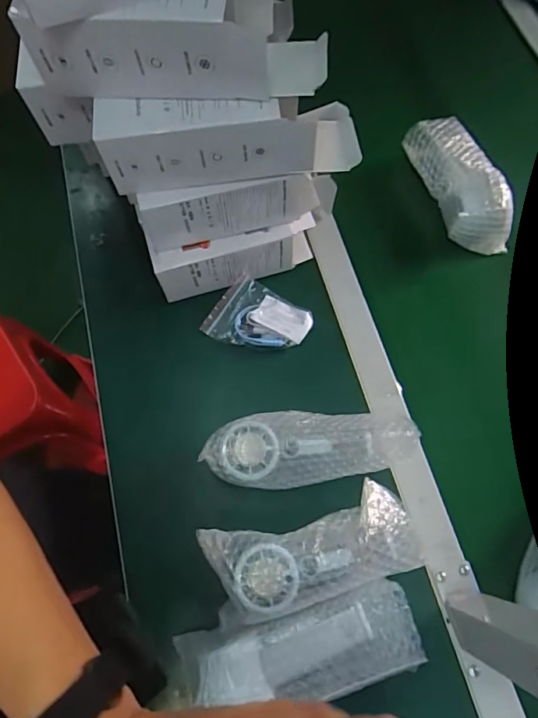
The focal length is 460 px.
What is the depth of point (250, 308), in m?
0.552
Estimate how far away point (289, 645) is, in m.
0.389
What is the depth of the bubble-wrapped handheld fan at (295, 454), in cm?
46.6
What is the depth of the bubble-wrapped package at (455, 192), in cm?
58.9
